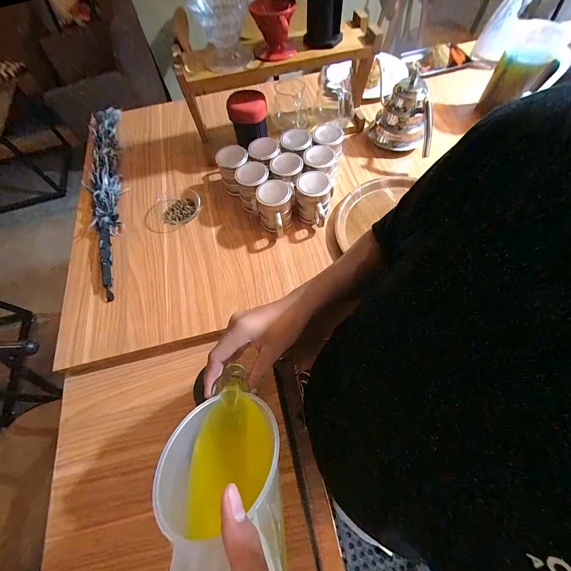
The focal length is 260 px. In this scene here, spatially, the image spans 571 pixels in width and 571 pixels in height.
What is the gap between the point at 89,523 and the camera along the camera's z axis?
0.405m

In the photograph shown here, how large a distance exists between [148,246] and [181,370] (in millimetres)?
296

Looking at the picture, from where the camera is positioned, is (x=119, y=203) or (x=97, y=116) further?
(x=97, y=116)

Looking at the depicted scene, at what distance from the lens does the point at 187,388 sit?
1.567ft

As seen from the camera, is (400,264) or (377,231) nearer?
(400,264)

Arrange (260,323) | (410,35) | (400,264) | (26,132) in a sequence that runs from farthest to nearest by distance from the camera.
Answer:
(26,132) → (410,35) → (400,264) → (260,323)

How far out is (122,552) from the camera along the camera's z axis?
0.389 m

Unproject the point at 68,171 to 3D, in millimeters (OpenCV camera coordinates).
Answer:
(-1788, -939, 2141)

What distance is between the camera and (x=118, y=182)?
0.664 meters

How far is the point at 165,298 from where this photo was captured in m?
0.535

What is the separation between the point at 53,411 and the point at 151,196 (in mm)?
607

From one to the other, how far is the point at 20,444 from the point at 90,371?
1.178 feet

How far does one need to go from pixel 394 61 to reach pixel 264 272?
737 millimetres

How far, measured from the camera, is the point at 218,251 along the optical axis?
57.5 centimetres

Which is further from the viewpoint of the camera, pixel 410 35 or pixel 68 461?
pixel 410 35

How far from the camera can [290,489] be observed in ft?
1.355

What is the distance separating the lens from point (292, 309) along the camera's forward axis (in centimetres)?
33.6

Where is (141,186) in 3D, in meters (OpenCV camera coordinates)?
(-0.373, -0.255, 0.671)

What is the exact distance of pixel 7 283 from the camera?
1677 mm

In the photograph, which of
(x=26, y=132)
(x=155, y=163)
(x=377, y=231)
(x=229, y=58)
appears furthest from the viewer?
(x=26, y=132)

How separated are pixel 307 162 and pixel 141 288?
44.6cm

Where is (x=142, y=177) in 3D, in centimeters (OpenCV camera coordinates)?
(-39.2, -29.7, 71.1)

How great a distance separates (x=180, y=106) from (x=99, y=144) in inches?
11.84
